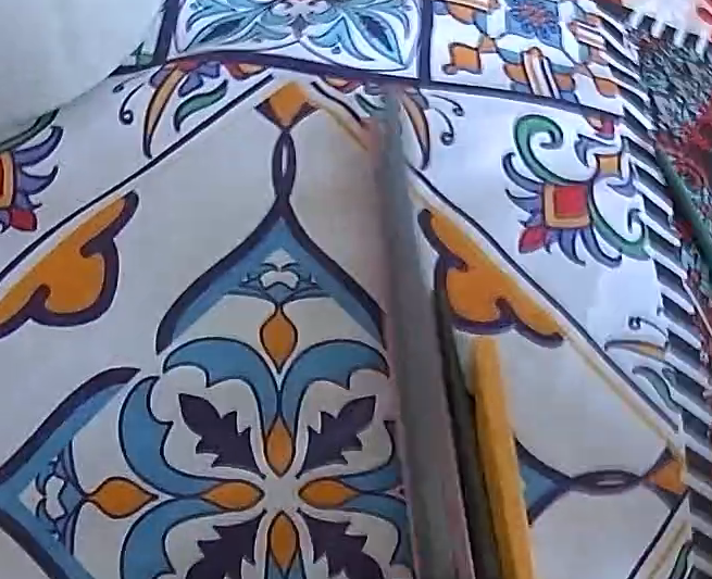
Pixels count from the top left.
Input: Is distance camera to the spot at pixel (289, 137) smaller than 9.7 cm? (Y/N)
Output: N
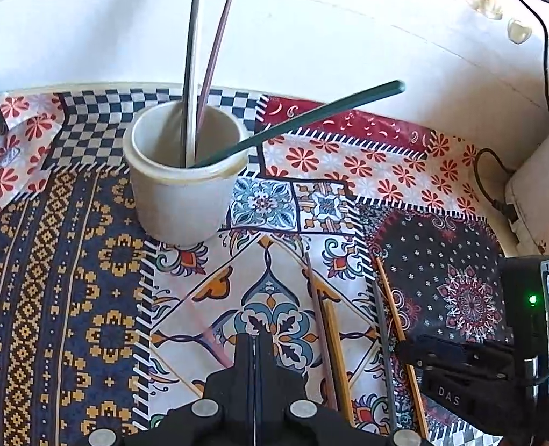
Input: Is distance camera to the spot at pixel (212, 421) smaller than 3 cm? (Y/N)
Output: N
